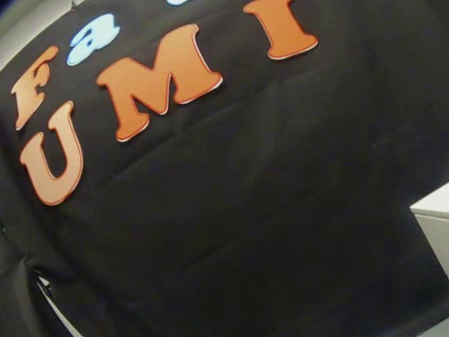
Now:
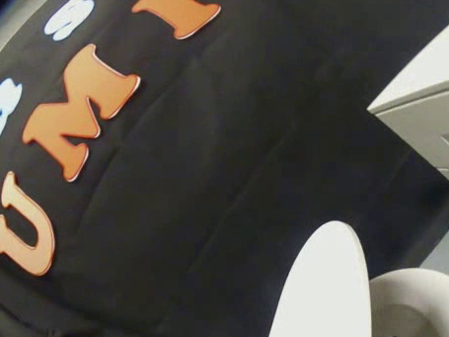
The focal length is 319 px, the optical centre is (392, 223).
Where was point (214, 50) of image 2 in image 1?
[295, 82]
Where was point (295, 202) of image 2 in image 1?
[311, 248]
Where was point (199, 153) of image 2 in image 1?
[243, 174]
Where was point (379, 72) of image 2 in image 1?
[428, 163]
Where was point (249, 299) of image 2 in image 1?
[226, 319]
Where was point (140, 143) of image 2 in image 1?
[196, 140]
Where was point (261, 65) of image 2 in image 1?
[332, 115]
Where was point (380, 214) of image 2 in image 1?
[380, 286]
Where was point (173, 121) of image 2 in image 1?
[233, 134]
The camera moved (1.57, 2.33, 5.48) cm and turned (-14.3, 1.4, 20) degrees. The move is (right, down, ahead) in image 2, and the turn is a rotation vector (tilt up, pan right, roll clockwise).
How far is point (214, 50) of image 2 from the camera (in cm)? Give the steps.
Match in image 1: (295, 82)
Lens distortion: too large to triangulate
Depth by eye ≈ 77.3 cm
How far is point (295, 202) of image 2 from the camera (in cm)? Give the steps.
Match in image 1: (311, 248)
Lens distortion: too large to triangulate
Depth by eye ≈ 114.0 cm
